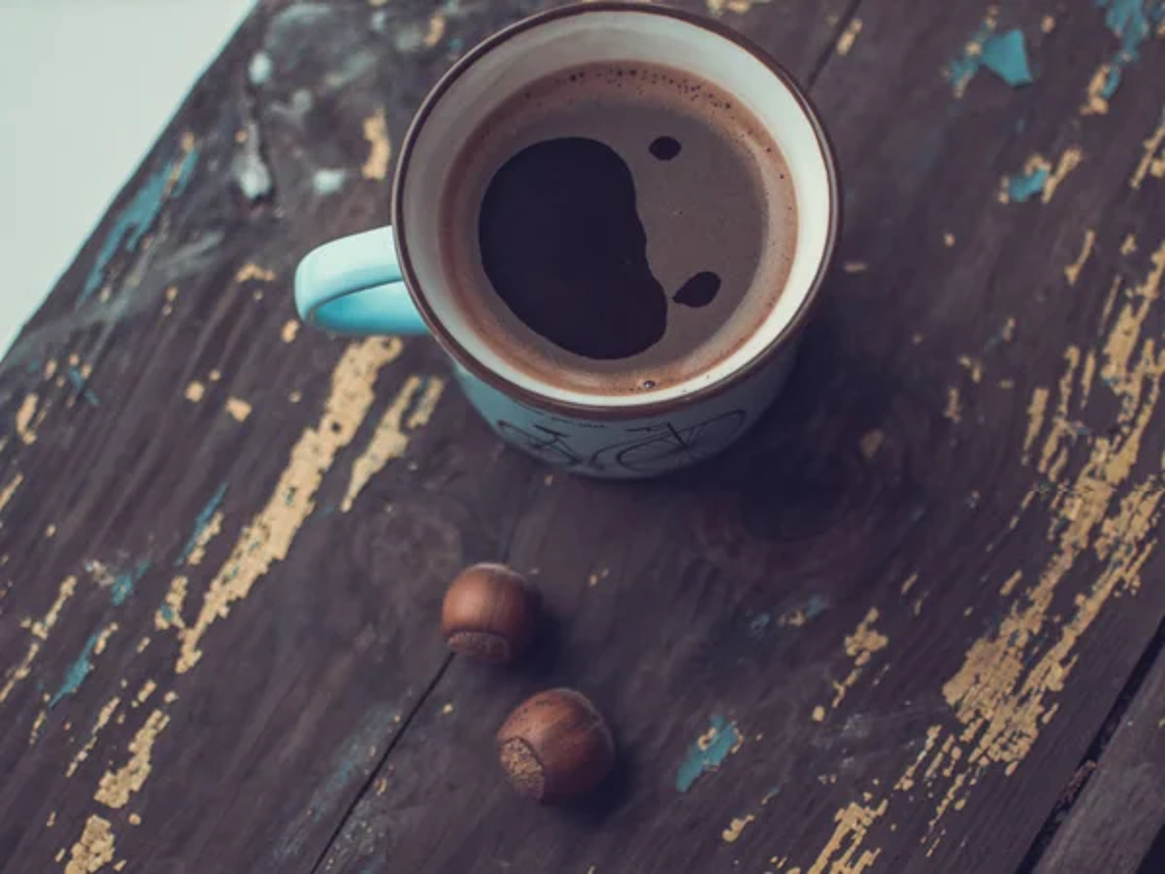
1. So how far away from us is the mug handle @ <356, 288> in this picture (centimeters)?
Approx. 34.8cm.
